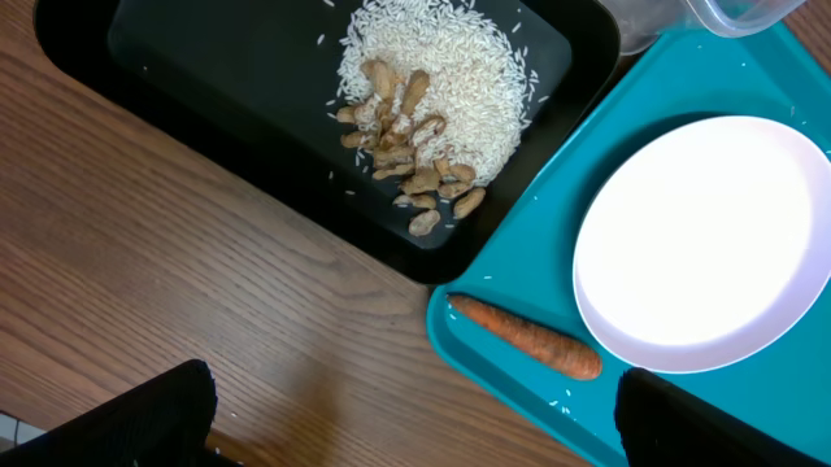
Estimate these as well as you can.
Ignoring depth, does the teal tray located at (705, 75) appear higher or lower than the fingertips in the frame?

Higher

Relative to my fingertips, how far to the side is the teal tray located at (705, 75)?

Right by 18.8 cm

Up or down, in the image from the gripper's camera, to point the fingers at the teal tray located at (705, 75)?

Up

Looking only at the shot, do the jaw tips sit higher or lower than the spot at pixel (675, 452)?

Higher

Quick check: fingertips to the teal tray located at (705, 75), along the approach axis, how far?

22.0 cm

